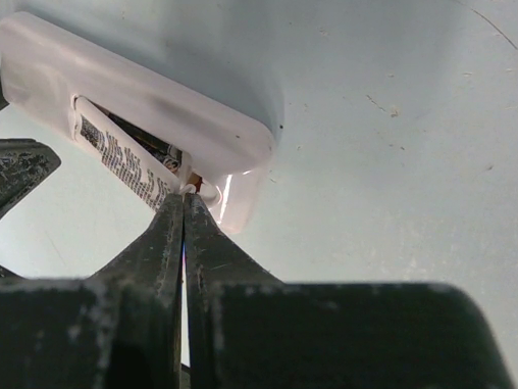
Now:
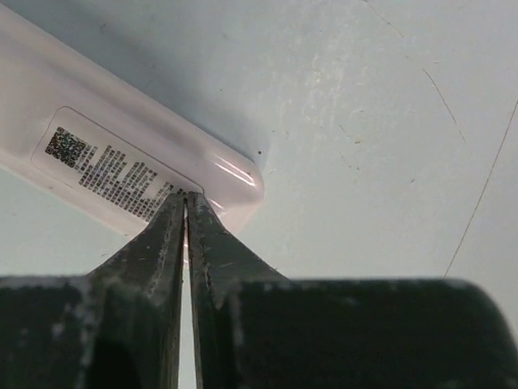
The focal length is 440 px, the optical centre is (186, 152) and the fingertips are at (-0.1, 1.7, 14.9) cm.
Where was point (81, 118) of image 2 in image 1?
[92, 105]
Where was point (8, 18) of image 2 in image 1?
[49, 29]
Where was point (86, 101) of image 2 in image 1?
[94, 91]
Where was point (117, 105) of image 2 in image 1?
[119, 92]
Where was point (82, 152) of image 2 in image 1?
[99, 135]
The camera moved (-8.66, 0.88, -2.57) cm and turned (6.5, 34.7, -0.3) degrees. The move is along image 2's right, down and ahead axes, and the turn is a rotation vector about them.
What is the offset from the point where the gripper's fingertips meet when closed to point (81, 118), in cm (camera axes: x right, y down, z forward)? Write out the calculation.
Same point in image 1: (92, 105)
Lens distortion: small
Without the rotation = (92, 105) rotated by (-6.5, -34.7, 0.3) degrees = (-279, 146)
Disparity in x = -279 − 81 = -360 px
Pixels from centre = -279 − 186 = -465 px
Depth = (focal length × move right − pixels from centre × move ahead) / disparity = (440 × (-8.66) − (-465) × (-2.57)) / (-360) = (-3810.4 − 1195.05) / (-360) = -5005.45 / (-360) = 13.9 cm
Right of the camera = (x − centre x) × depth / focal length = (81 − 186) × 13.9 / 440 = -3.3 cm
Down from the camera = (y − centre y) × depth / focal length = (118 − 152) × 13.9 / 440 = -1.1 cm
From the fingertips = (right, down, depth) − fingertips = (-3.3, -1.1, 13.9) − (-0.1, 1.7, 14.9) = (-3.2, -2.8, -1.0) cm
Between the fingers? no
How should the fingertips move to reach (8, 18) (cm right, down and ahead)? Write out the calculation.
Same point in image 1: (49, 29)
Lens distortion: small
Without the rotation = (49, 29) rotated by (-6.5, -34.7, 0.3) degrees = (-361, 31)
Disparity in x = -361 − 8 = -369 px
Pixels from centre = -361 − 186 = -547 px
Depth = (focal length × move right − pixels from centre × move ahead) / disparity = (440 × (-8.66) − (-547) × (-2.57)) / (-369) = (-3810.4 − 1405.79) / (-369) = -5216.19 / (-369) = 14.1 cm
Right of the camera = (x − centre x) × depth / focal length = (8 − 186) × 14.1 / 440 = -5.7 cm
Down from the camera = (y − centre y) × depth / focal length = (18 − 152) × 14.1 / 440 = -4.3 cm
From the fingertips = (right, down, depth) − fingertips = (-5.7, -4.3, 14.1) − (-0.1, 1.7, 14.9) = (-5.6, -6.0, -0.8) cm
Between the fingers? no
